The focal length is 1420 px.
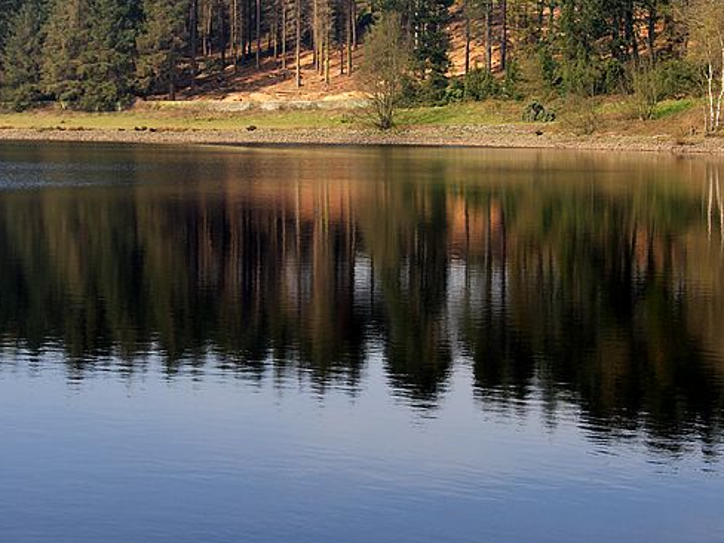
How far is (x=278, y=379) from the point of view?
25.0 meters

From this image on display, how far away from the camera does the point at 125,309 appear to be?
32.0m

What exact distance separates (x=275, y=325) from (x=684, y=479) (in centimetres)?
1289

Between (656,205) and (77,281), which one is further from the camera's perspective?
(656,205)

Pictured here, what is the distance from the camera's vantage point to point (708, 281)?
35.9 m

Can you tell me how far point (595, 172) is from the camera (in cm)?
7346

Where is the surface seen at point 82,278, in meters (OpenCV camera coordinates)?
(-7.13, 0.16, 36.36)

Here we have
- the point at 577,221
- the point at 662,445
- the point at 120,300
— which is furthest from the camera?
the point at 577,221

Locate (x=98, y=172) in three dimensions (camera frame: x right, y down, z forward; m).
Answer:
(-14.04, -5.26, 75.68)

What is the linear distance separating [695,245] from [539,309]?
12618mm

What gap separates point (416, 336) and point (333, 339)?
5.67ft

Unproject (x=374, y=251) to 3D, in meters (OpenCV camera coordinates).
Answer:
(0.37, -0.59, 41.68)

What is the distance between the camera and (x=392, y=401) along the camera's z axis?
23.3m

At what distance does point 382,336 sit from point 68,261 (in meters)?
13.7

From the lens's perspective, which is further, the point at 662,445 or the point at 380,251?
the point at 380,251

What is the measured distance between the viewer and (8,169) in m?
79.1

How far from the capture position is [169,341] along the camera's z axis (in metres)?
28.2

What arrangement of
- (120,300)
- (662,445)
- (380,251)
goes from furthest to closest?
(380,251)
(120,300)
(662,445)

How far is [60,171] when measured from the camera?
77.4 m

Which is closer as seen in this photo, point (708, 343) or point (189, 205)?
point (708, 343)

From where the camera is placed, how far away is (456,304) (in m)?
32.5

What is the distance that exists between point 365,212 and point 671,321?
77.0 feet

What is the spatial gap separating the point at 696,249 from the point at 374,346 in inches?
675
